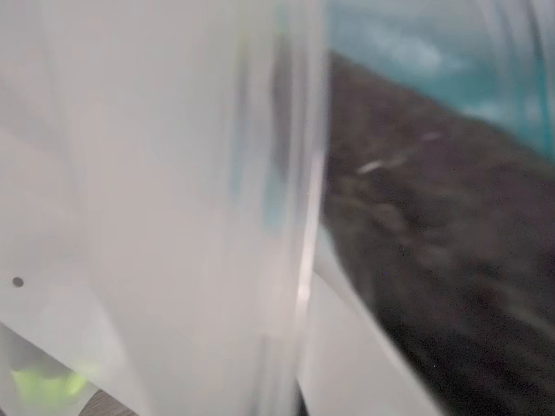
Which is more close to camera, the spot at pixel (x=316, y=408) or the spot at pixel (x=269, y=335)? The spot at pixel (x=269, y=335)
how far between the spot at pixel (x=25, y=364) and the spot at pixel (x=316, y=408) 23.9cm
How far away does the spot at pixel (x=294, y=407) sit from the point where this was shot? 7.1cm
